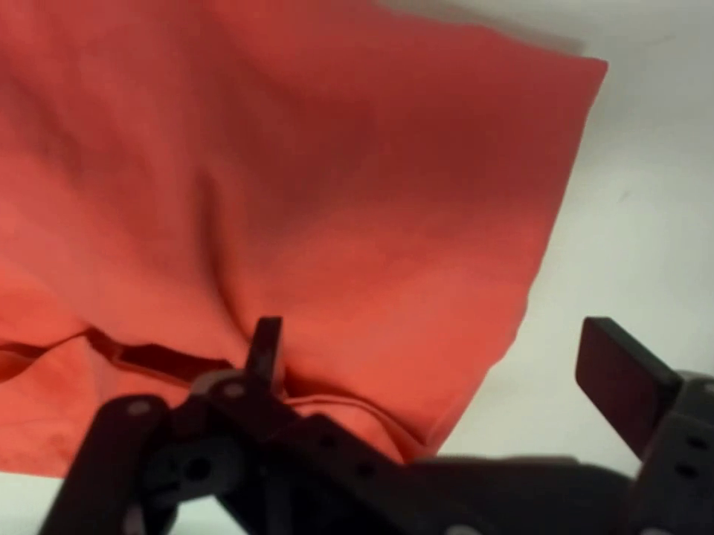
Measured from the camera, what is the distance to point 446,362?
8.24 inches

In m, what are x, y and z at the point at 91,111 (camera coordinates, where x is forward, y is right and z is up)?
(0.175, -0.088, 0.051)

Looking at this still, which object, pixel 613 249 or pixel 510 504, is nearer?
pixel 510 504

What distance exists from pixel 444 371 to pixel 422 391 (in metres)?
0.014

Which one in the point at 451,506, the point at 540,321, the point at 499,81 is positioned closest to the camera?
the point at 451,506

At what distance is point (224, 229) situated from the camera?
0.621 ft

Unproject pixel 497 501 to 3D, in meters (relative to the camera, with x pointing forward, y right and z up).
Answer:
(0.088, 0.022, -0.037)

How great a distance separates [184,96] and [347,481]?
142mm

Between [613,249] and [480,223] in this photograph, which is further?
[613,249]

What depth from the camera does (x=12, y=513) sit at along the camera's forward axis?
12.74 inches

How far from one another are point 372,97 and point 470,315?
82 millimetres

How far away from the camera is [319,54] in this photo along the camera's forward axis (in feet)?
0.585

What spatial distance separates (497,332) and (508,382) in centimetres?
8.1

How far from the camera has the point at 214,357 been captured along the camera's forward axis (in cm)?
20.6

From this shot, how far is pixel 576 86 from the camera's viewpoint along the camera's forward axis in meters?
0.169

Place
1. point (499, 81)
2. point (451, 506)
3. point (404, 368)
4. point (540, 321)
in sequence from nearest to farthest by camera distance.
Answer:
point (451, 506) < point (499, 81) < point (404, 368) < point (540, 321)

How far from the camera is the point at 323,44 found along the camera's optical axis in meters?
0.177

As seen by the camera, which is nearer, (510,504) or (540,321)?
(510,504)

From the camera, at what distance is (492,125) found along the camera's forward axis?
0.173m

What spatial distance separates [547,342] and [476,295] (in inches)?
3.31

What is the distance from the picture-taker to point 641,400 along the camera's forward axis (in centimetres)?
13.3

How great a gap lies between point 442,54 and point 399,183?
41 millimetres

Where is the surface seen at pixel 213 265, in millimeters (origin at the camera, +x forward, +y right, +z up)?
(193, -52, 1)
